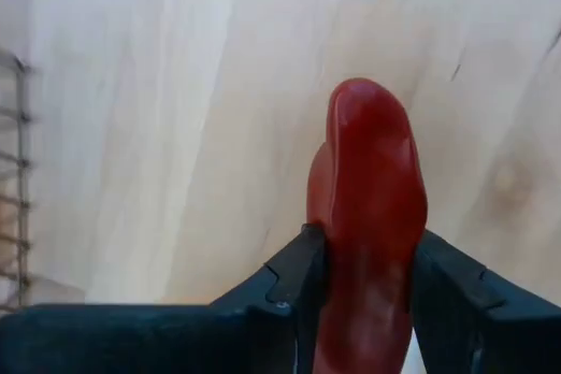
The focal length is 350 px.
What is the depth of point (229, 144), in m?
0.17
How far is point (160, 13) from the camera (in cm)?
15.8
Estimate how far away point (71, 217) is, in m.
0.19
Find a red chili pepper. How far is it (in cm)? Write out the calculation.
Pixel: (369, 191)
Endpoints: (320, 226), (425, 226)
Size in pixels = 425 − 320 = 105 px
True size ≈ 2.8 cm
Depth = focal length × true size / size in pixels = 350 × 2.8 / 105 = 9.3 cm
